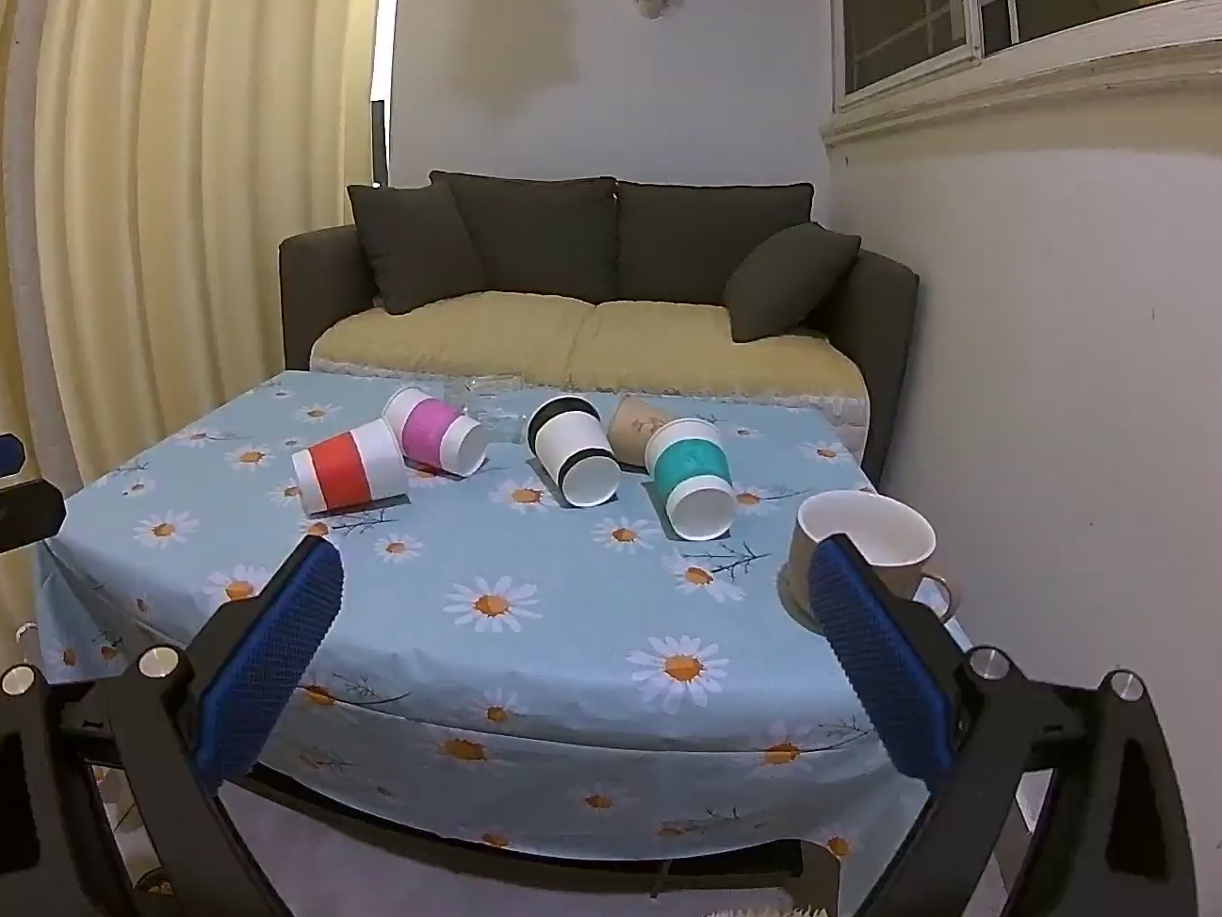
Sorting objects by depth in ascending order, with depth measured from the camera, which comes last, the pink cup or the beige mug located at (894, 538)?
the pink cup
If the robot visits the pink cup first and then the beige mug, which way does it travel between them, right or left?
right
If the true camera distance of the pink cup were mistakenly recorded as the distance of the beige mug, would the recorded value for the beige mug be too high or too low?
too high
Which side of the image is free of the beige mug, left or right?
left
